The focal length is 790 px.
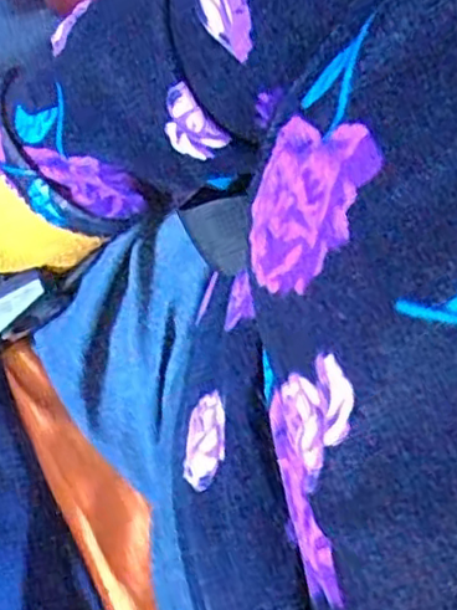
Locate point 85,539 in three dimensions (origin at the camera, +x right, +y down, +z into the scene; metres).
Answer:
(-0.075, 0.121, 0.407)

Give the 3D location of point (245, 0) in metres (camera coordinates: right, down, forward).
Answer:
(0.005, -0.097, 0.249)

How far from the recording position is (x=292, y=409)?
0.23 meters

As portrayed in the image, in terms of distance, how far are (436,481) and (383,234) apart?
57mm

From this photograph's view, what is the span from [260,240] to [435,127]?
0.07m

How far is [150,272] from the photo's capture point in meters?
0.41

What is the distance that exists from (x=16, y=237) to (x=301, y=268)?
0.22 meters

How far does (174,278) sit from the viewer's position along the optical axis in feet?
1.32

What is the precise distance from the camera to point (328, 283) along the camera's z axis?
0.678 ft

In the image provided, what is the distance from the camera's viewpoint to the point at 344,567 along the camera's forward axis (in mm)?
206

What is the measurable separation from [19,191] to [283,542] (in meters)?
0.20

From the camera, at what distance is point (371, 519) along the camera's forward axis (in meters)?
0.20

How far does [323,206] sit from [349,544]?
0.279ft

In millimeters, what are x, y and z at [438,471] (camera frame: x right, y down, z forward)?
(45, 36, 184)

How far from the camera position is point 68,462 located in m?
0.43

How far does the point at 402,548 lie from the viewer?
0.624 ft

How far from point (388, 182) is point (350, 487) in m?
0.07

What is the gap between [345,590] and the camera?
0.679 ft
